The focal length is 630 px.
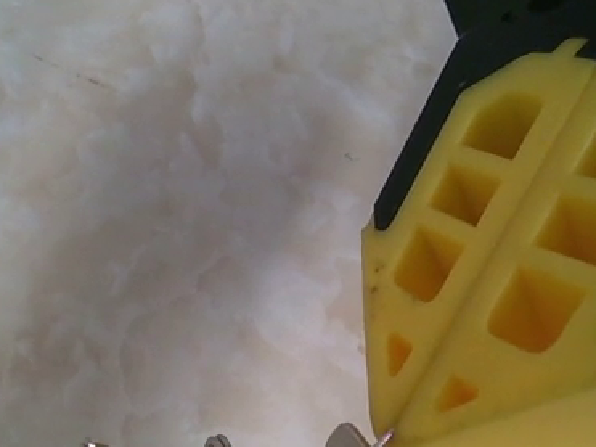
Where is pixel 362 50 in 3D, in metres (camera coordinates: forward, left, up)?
(0.333, -0.032, 0.086)

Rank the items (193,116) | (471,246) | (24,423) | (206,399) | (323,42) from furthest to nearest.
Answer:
(323,42) > (193,116) > (206,399) > (24,423) > (471,246)

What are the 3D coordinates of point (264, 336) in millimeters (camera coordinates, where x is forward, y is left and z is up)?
(224, 12, -41)

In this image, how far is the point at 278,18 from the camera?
12.83 inches

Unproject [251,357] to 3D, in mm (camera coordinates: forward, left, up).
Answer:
(217, 16, -47)

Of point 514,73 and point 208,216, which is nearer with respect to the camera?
point 514,73

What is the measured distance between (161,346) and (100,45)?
142 millimetres

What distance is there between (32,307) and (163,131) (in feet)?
0.309

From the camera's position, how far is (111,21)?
0.942 ft

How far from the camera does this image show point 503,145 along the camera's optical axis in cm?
10.4

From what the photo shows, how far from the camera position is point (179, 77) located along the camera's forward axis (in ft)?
0.923

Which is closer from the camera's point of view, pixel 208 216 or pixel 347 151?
pixel 208 216

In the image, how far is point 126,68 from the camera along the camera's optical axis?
0.274 meters

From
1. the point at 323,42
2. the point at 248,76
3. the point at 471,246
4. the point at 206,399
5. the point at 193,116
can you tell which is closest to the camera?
the point at 471,246

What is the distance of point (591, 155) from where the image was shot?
0.088m

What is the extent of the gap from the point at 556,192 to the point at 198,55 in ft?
0.760

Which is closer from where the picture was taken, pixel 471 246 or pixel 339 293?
pixel 471 246

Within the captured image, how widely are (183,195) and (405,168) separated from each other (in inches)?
5.97

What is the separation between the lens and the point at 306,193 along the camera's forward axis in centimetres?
26.7

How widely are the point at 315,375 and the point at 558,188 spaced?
0.149 m

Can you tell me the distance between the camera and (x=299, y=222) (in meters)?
0.258

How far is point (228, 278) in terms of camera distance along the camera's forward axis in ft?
0.762

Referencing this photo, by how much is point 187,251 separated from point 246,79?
99 mm
